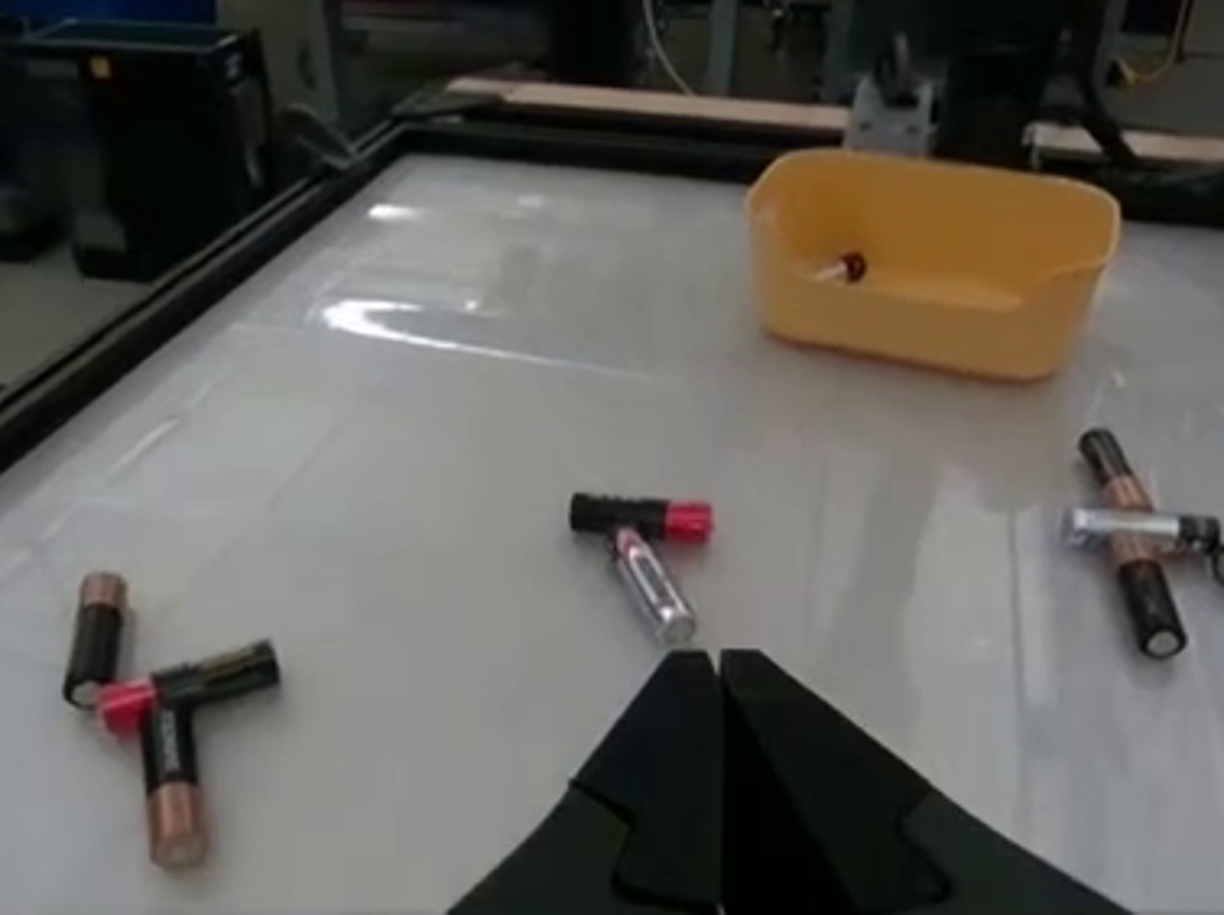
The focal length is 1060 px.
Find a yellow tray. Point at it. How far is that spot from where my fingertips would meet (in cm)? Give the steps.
Where the fingertips would meet: at (708, 699), depth ~ 11.0 cm
Yellow tray: at (982, 244), depth ~ 50.1 cm
Forward = object depth - fingertip depth = 50.1 - 11.0 = 39.1 cm
Right of the fingertips ~ 16.7 cm
Down from the fingertips ~ -14.8 cm
Distance = sqrt(forward**2 + right**2 + down**2) = sqrt(39.1**2 + 16.7**2 + (-14.8)**2) = 45.0 cm
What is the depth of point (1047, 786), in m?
0.283
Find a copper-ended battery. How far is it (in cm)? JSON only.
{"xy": [1134, 553], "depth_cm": 34.6}
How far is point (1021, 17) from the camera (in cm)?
55.1
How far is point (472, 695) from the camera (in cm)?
31.0
